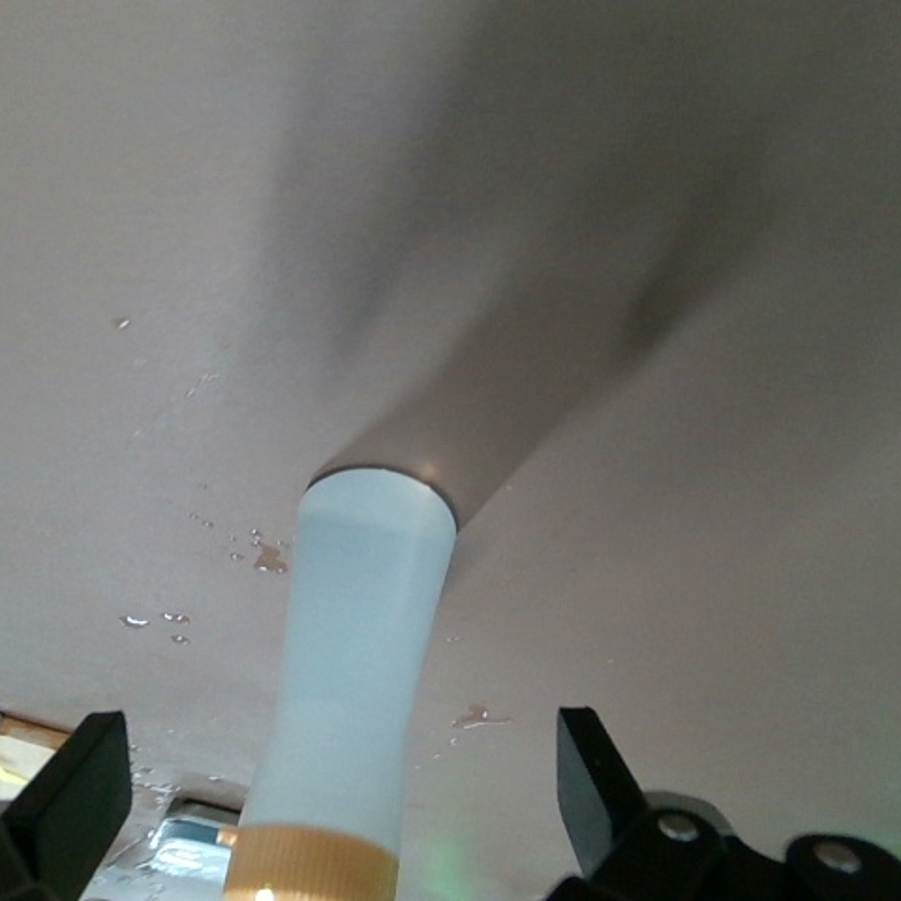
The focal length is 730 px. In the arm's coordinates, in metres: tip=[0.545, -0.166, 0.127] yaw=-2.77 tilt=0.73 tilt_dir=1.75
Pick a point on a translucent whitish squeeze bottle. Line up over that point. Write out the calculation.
Translucent whitish squeeze bottle: pixel (320, 830)
Spot straight below the gripper: (419, 344)
Offset right in the picture ≈ -0.011 m
Offset up in the picture ≈ -0.077 m
Picture right, in the arm's axes = (cos(yaw), sin(yaw)) = (cos(-2.77), sin(-2.77)) = (-0.932, -0.363)
Picture up, in the arm's axes = (-sin(yaw), cos(yaw)) = (0.363, -0.932)
Move = offset right · picture right + offset up · picture up = -0.011 · (-0.932, -0.363) + (-0.077) · (0.363, -0.932) = (-0.018, 0.076) m
Goal = tip + move = (0.545, -0.166) + (-0.018, 0.076) = (0.527, -0.090) m
Length of the move = √((-0.018)² + 0.076²) = 0.078 m
Lined up before the move (within 0.02 m)? 0.078 ≥ 0.02, so no
